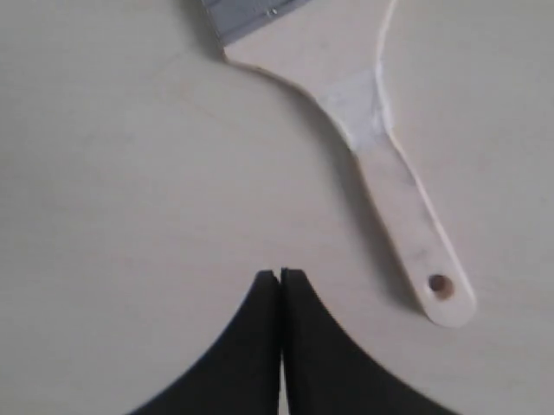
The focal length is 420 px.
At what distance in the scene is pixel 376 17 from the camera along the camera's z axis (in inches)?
7.49

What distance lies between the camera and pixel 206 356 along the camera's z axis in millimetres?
76

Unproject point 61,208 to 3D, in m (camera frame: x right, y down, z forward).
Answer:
(-0.122, 0.012, 0.245)

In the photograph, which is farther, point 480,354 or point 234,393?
point 480,354

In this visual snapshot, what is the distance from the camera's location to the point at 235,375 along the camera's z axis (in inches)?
2.72

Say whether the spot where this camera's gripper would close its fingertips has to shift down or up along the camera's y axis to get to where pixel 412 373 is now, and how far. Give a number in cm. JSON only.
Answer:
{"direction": "down", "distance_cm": 6.6}

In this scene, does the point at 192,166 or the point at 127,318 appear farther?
the point at 127,318

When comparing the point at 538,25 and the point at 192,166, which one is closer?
the point at 538,25

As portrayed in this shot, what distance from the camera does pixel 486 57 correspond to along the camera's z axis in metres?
0.190

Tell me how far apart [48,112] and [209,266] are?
12.1 centimetres

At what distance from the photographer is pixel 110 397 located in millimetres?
270

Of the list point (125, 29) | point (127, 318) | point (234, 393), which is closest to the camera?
point (234, 393)

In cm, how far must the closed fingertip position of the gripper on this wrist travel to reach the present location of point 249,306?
2.7

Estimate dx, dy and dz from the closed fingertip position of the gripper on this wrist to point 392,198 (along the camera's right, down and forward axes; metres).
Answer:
(0.053, -0.027, 0.080)

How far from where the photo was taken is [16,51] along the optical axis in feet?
0.747

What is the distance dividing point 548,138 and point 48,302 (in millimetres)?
285

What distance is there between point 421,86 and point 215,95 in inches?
3.89

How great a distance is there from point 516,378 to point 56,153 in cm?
27.0

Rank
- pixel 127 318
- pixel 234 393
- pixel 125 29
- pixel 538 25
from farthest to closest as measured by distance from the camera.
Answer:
1. pixel 127 318
2. pixel 125 29
3. pixel 538 25
4. pixel 234 393

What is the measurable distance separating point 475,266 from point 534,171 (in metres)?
0.052

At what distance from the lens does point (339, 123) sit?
0.197m

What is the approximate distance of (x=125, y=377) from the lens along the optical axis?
265mm

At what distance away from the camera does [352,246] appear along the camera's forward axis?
219mm

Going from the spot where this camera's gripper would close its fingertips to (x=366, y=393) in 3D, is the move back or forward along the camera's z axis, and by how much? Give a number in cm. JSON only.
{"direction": "back", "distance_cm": 5.7}

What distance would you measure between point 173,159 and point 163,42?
5.9 centimetres

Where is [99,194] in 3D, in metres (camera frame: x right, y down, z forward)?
(-0.098, 0.004, 0.239)

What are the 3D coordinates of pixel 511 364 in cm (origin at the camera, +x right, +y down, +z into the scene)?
(11.9, 8.9, 21.8)
